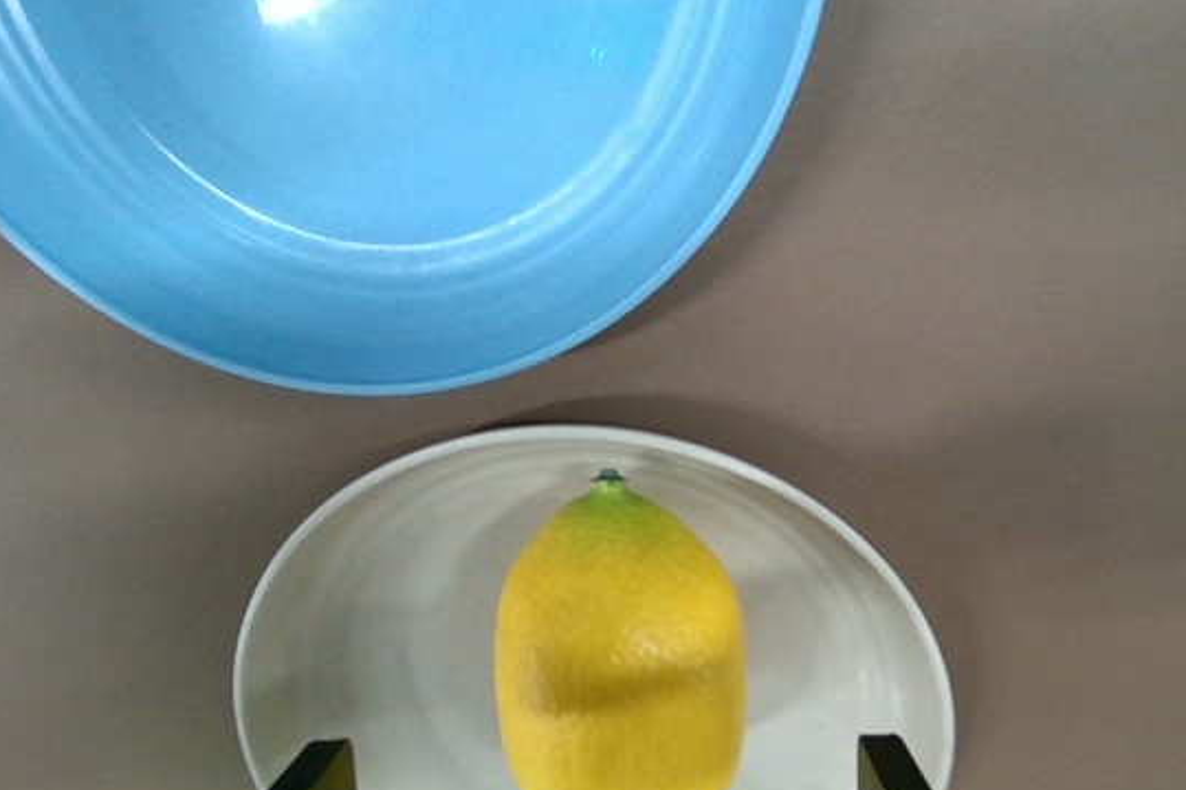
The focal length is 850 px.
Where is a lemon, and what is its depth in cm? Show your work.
Position in the image: (619, 639)
Endpoints: (496, 656), (744, 656)
Size in the image = 744 − 496 = 248 px
Actual size ≈ 5.6 cm
Distance = focal length × actual size / size in the image = 850 × 5.6 / 248 = 19.2 cm
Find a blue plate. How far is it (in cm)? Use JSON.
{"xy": [368, 150], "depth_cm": 18.4}
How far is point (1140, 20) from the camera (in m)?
0.178
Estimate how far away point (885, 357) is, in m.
0.209
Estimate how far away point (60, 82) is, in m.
0.173
